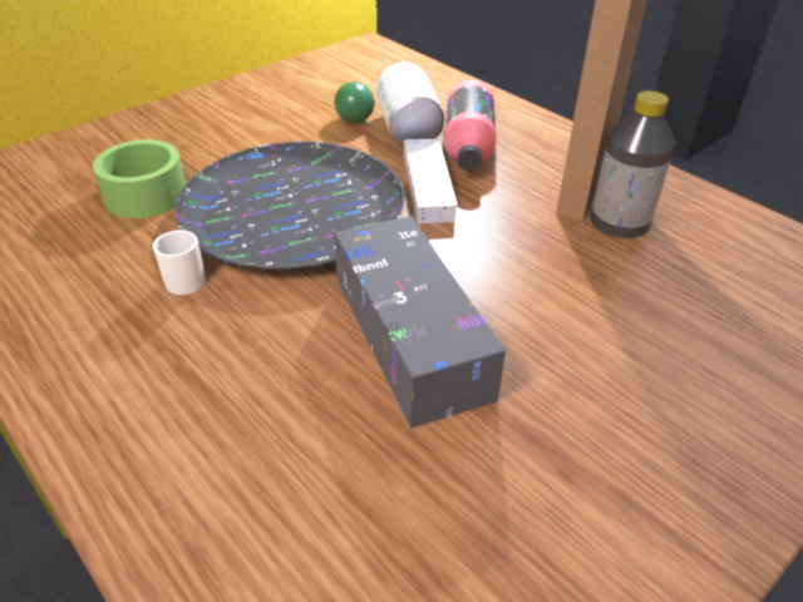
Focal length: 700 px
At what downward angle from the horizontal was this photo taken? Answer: about 42°
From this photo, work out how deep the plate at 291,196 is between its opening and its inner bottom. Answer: about 1.9 cm
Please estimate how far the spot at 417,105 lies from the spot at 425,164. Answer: about 8.7 cm
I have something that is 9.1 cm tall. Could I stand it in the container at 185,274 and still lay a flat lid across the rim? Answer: no
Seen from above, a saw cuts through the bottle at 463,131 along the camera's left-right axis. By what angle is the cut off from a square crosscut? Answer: about 4°
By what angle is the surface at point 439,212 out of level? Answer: about 89°
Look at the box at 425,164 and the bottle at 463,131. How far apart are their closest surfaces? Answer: about 0.5 cm
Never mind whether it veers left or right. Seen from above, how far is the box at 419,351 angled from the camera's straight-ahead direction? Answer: about 22°
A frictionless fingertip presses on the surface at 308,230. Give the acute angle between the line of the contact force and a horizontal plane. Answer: about 90°
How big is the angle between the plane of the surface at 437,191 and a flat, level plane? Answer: about 0°
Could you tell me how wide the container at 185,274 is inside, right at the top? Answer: about 3.8 cm
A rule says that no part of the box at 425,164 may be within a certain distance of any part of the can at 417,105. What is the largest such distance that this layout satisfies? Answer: about 1.3 cm
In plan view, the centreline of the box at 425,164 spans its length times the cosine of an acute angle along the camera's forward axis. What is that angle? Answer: about 6°
